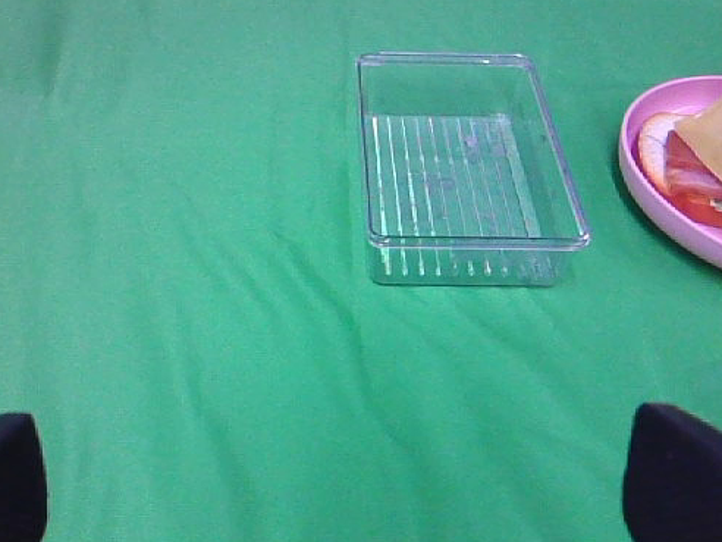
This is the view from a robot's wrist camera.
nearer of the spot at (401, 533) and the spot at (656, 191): spot at (401, 533)
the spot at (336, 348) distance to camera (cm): 43
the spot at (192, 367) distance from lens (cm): 42
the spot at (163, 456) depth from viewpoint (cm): 38
